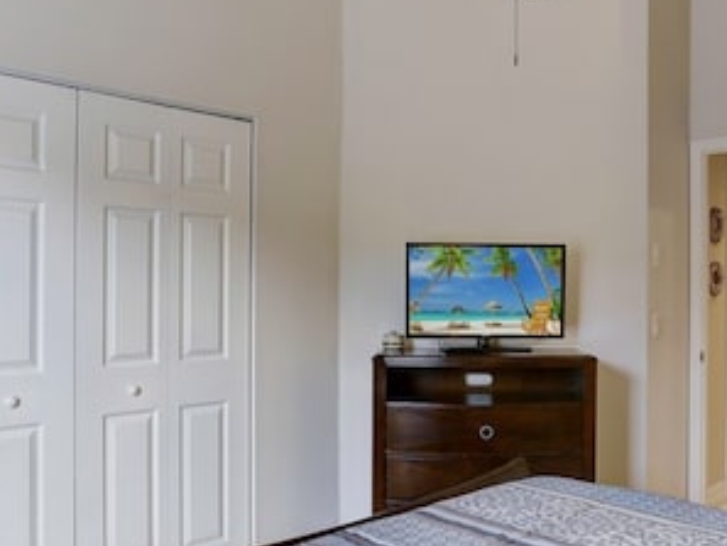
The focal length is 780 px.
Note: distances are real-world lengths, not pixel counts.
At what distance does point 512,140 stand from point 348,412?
152 cm

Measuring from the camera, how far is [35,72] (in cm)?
285

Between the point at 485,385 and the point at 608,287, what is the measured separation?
766 mm

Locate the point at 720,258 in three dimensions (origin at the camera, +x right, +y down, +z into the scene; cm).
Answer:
(209, -9, 436)

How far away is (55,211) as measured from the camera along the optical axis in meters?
2.91

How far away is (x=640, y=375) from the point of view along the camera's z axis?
11.6ft

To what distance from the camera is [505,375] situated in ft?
11.1

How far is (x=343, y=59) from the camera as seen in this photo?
3812 millimetres

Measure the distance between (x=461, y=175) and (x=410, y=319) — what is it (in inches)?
30.0

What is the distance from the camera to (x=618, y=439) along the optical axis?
3561 mm

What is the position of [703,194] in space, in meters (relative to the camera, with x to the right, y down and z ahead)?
(1.76, -0.40, 3.88)

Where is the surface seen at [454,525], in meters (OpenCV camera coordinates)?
(0.21, 0.58, 1.75)

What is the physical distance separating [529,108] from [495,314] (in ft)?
3.33

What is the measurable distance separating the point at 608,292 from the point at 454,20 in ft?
4.90

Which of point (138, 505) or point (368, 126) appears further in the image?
point (368, 126)

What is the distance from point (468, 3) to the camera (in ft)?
12.3

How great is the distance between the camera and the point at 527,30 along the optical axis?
368 centimetres

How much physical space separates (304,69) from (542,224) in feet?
4.32

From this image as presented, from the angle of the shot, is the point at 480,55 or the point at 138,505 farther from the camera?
the point at 480,55

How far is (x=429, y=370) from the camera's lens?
3.45 meters

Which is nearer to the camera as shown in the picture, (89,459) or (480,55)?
(89,459)
